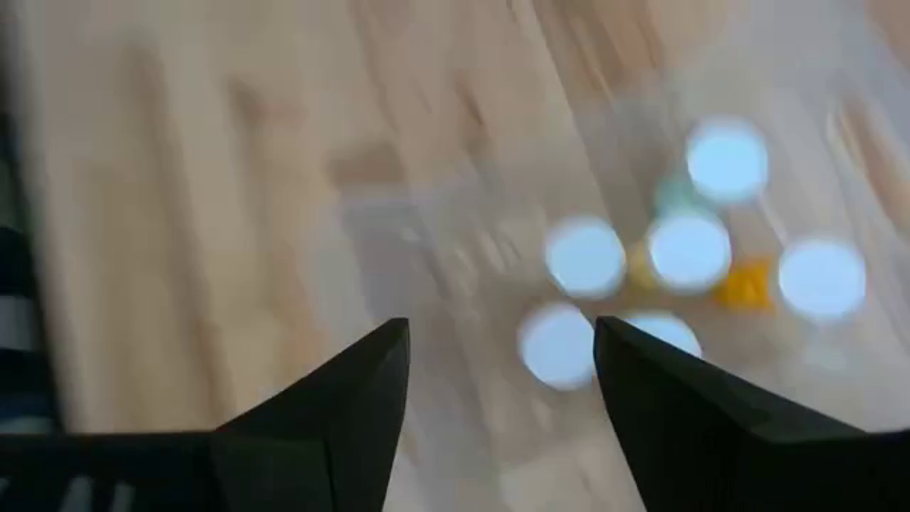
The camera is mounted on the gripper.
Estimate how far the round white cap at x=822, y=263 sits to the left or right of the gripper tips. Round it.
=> 10 cm right, roughly.
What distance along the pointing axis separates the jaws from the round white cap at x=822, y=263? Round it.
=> Still 4 cm.
